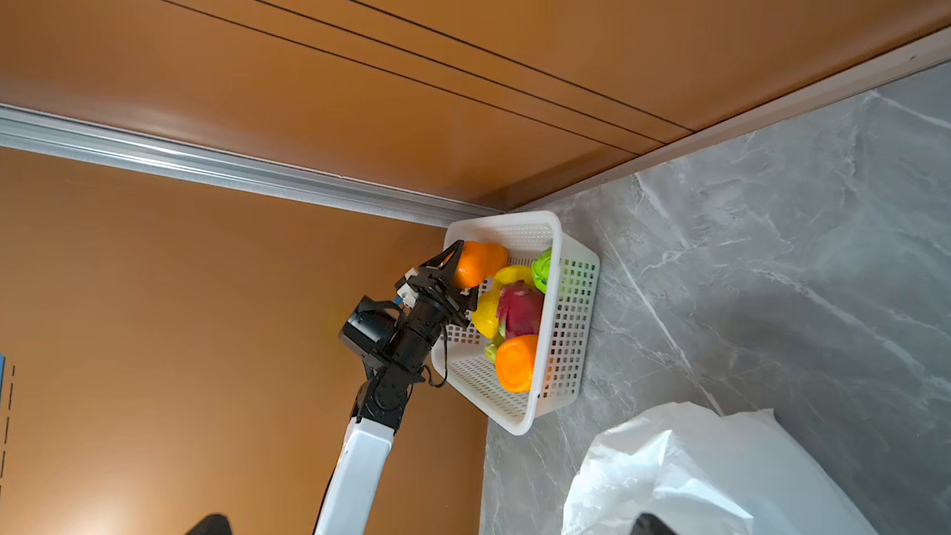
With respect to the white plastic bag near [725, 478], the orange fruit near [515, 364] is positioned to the left in the frame.
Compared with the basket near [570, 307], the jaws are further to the left in the image.
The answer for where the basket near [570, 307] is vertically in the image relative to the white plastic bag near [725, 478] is up.
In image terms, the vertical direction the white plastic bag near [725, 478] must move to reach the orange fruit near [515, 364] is up.
